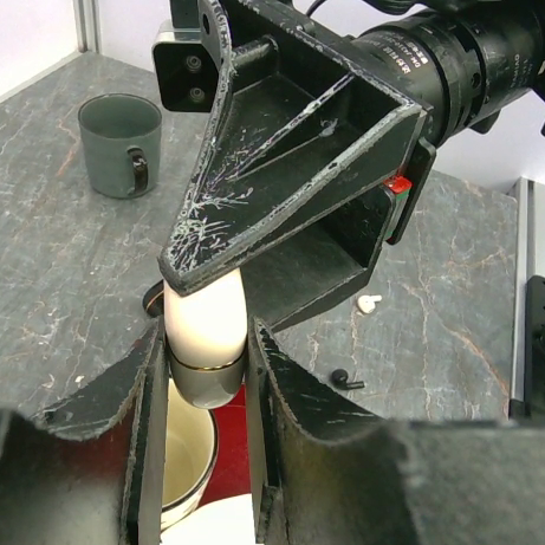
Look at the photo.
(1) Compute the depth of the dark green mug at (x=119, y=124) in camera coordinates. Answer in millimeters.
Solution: 532
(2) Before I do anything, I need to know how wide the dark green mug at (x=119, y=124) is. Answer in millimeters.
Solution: 81
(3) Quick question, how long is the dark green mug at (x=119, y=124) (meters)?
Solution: 0.118
